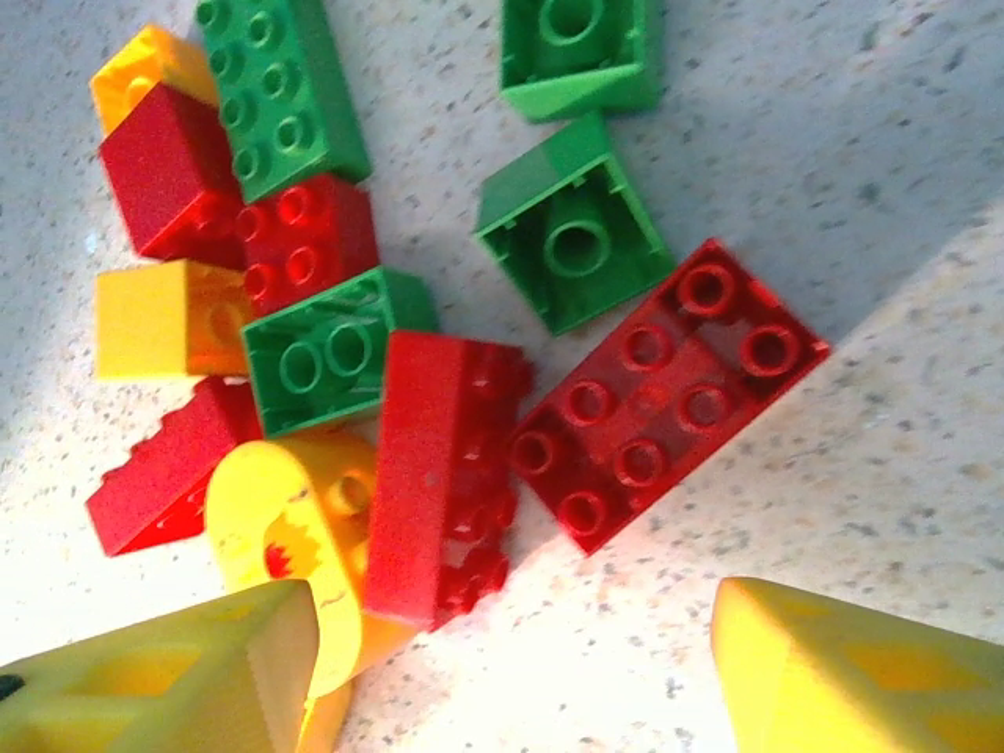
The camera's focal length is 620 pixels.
Does the red lego located at [712, 349] measure less than 2 centimetres from side to side? (yes/no)
Answer:
No
length the red lego located at [712, 349] please
Answer:
Estimated 6.2 centimetres.
If I'm looking through this camera, how far away is the small green plastic brick located at [567, 226]?
Answer:
Roughly 12.6 centimetres.
Roughly how far is the small green plastic brick located at [567, 226] from the red lego located at [712, 349] in the actual scene?
Answer:
It's about 3.8 centimetres.
